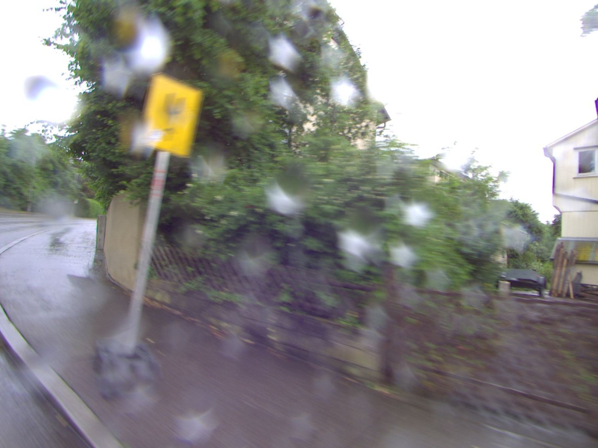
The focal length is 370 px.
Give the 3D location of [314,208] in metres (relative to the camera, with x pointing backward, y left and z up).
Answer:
(-4.92, -0.22, 0.20)

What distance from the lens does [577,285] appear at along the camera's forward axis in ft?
41.5

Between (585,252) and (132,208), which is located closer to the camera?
(132,208)

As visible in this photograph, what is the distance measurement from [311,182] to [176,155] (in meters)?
2.07

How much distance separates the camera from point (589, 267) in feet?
42.1

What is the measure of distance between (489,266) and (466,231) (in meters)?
0.92

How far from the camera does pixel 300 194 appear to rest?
4.88 meters

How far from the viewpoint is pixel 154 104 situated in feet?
10.9

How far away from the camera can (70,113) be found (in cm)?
822

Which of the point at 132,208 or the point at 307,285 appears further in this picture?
the point at 132,208

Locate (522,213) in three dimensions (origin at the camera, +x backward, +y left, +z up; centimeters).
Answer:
(-3168, -1963, 89)

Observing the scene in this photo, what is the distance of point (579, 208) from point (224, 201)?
604 inches

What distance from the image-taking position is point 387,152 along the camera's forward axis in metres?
5.05

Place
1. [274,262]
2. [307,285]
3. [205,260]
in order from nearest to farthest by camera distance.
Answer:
[307,285] < [274,262] < [205,260]

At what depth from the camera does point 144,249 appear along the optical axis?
7000 mm

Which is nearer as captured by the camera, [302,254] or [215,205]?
[302,254]

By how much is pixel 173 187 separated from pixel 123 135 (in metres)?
1.20

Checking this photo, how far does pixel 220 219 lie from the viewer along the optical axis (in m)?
6.21

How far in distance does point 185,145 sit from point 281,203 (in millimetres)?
2527

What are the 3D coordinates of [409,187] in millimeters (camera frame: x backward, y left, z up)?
(-4974, -1504, 470)

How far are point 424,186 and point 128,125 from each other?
224 inches

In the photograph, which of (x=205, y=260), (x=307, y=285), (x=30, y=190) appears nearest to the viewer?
(x=307, y=285)

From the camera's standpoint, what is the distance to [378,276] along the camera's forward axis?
15.9 ft
